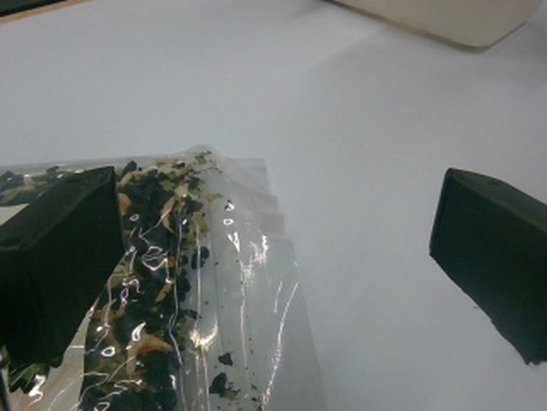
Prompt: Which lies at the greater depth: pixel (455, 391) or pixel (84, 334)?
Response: Pixel (455, 391).

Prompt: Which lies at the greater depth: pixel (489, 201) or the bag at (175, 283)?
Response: The bag at (175, 283).

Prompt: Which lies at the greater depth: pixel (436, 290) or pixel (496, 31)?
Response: Pixel (496, 31).

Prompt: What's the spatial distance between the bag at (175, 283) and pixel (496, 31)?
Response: 35.6 cm.

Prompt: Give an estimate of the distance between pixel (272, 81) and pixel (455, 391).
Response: 24.0 cm.

